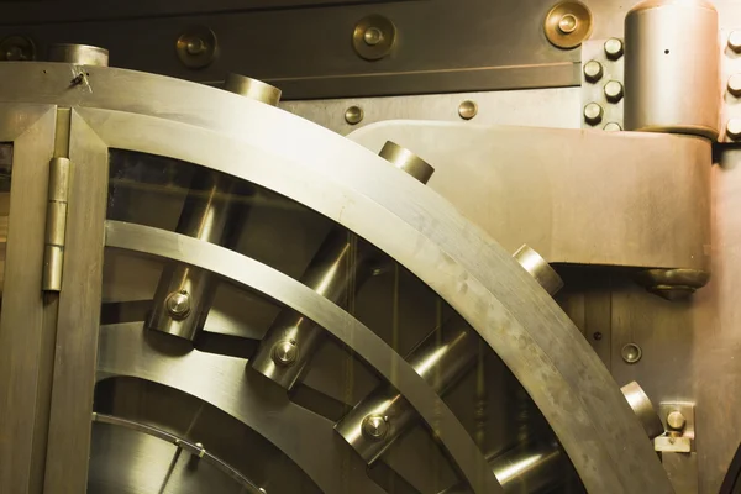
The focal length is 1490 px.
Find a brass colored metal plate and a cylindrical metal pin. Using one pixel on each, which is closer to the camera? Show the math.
Brass colored metal plate: at (374, 37), depth ≈ 238.8 cm
Cylindrical metal pin: at (325, 282), depth ≈ 199.4 cm
Compare the depths: 199.4 < 238.8
Closer to the camera: cylindrical metal pin
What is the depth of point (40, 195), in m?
1.88
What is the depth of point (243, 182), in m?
1.94
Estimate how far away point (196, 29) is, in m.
2.45
